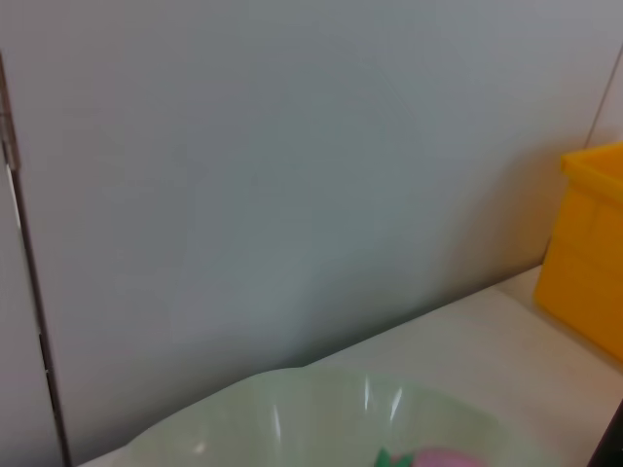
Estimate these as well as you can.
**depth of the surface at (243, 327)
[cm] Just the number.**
35.0

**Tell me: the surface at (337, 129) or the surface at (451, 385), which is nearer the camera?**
surface at (337, 129)

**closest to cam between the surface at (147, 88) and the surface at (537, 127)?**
surface at (147, 88)

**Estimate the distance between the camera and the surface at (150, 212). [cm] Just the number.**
27.6

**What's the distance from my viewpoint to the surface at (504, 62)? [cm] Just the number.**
35.9

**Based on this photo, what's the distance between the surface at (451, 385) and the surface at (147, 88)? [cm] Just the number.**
25.6

